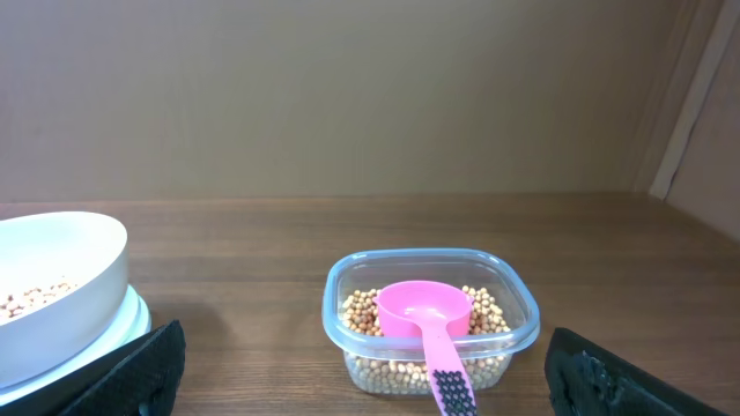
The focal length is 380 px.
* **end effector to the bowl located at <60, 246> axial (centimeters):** 22.5
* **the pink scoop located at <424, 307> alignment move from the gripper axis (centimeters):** 5.0 right and 14.3 down
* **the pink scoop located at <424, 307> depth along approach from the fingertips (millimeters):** 188
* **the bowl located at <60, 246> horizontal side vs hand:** left
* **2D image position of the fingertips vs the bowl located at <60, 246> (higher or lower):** lower
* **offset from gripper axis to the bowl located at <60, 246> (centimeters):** 28.6 left and 10.5 down
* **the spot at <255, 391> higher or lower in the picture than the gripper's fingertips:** lower
